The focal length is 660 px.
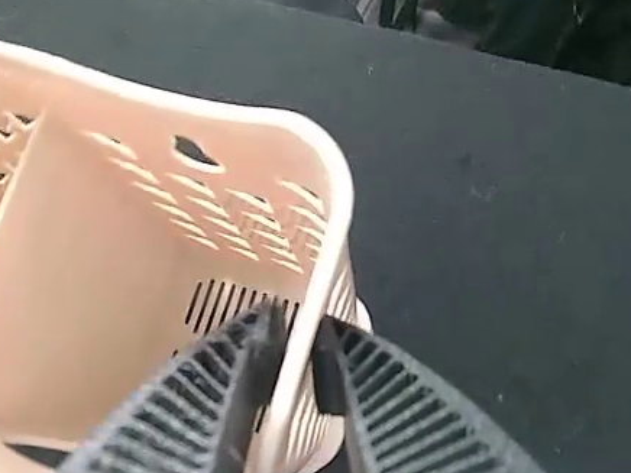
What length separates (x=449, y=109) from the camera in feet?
1.113

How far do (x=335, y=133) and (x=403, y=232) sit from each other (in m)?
0.067

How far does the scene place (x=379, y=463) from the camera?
0.092 m

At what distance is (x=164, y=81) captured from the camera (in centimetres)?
35.3

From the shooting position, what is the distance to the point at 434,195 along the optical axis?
31.1cm

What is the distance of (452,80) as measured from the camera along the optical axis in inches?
13.81

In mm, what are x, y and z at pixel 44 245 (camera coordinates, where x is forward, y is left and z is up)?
(172, 69, -2)

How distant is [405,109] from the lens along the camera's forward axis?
34.1 centimetres

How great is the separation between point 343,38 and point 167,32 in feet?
0.327

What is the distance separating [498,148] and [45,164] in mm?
225

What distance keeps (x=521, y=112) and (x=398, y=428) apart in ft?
0.903

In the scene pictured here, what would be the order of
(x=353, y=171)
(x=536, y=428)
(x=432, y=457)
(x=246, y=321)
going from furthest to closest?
(x=353, y=171)
(x=536, y=428)
(x=246, y=321)
(x=432, y=457)

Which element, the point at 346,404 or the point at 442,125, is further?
the point at 442,125

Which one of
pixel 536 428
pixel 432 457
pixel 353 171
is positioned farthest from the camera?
pixel 353 171

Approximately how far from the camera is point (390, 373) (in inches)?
4.20

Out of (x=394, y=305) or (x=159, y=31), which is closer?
(x=394, y=305)

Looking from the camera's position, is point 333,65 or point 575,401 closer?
point 575,401

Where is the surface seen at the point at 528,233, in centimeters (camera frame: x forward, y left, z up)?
(29.8, -9.8, 0.1)

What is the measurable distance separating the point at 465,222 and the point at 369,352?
7.81 inches

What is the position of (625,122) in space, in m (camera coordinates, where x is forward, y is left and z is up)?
(0.331, -0.159, 0.059)

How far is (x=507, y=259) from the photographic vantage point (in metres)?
0.291

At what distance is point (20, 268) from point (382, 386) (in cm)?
10.5

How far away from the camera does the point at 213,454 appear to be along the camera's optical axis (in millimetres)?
93
